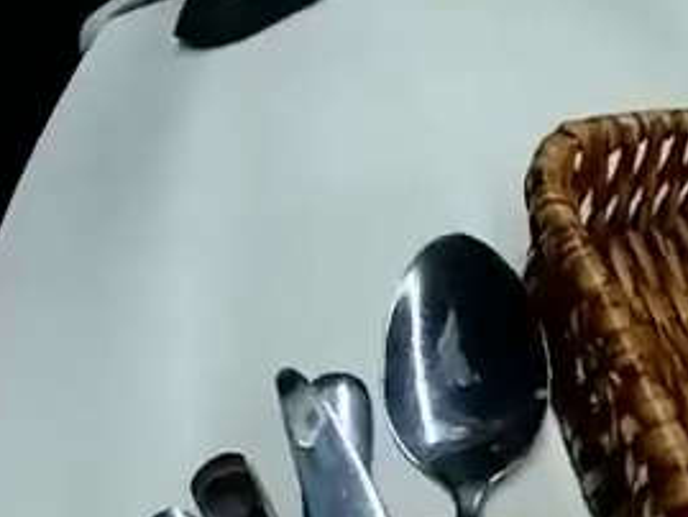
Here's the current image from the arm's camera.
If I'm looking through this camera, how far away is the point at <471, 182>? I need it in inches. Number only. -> 7.8
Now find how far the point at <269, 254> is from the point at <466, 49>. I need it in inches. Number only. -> 6.4
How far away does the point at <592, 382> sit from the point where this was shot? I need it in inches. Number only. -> 4.0
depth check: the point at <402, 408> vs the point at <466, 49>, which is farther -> point at <466, 49>
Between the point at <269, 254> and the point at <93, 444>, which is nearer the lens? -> point at <93, 444>
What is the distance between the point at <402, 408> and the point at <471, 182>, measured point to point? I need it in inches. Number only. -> 3.9
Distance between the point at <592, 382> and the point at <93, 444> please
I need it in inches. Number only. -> 5.6
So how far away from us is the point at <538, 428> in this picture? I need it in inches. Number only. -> 5.0
